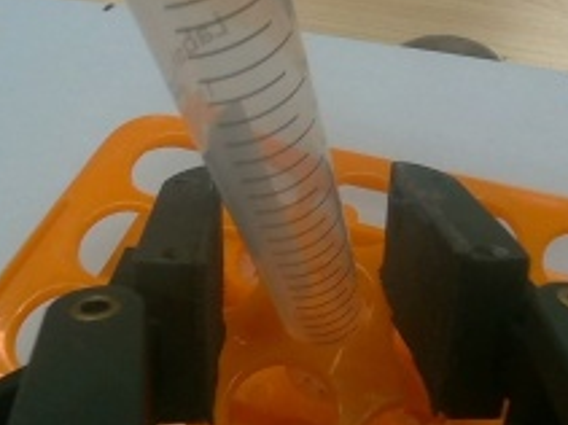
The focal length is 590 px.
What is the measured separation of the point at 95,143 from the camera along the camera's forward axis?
0.215 m

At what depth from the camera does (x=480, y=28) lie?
10.82 inches

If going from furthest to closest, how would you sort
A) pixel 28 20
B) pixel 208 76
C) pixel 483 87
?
pixel 28 20, pixel 483 87, pixel 208 76

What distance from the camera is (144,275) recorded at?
2.76 inches

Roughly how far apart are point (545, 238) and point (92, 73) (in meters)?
0.192

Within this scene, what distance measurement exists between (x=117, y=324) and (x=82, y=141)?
0.543 ft

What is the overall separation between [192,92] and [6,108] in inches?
7.86

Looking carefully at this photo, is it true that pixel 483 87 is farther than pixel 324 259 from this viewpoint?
Yes

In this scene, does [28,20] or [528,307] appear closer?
[528,307]

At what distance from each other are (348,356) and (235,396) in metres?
0.021

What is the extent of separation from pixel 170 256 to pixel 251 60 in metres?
0.027

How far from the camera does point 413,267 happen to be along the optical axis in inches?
3.38

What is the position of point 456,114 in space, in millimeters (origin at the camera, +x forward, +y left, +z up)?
(210, -61, 35)

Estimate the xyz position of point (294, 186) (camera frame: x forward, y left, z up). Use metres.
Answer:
(0.072, -0.001, 0.003)

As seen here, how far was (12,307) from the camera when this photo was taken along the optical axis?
0.112 metres

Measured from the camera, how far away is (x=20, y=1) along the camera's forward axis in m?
0.283

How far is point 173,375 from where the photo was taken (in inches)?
2.85

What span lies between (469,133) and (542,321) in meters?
0.145

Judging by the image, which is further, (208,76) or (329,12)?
(329,12)

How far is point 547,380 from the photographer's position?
0.065m

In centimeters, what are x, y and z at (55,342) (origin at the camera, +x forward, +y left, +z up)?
(6.2, 2.5, -1.4)

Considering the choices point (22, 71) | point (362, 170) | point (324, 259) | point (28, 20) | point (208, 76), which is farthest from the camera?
point (28, 20)

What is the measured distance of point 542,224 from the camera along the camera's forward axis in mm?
117
